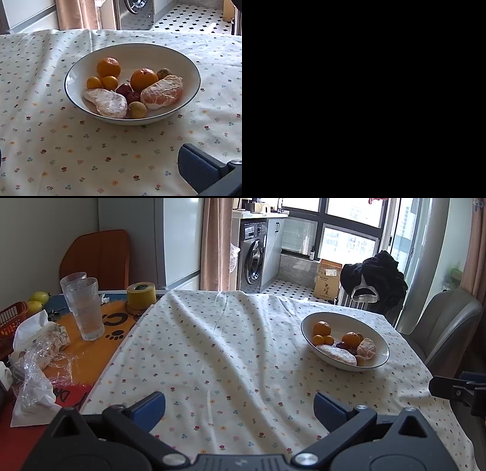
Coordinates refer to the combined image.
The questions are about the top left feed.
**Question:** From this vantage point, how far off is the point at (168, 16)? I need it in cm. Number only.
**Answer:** 258.2

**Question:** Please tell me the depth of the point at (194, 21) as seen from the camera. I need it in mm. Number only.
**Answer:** 2469

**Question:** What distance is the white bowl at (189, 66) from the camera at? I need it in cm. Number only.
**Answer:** 43.8

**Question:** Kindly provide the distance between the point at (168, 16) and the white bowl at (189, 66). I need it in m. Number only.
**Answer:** 2.294

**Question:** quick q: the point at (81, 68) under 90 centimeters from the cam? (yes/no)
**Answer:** yes

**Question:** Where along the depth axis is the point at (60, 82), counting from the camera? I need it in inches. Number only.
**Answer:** 19.2

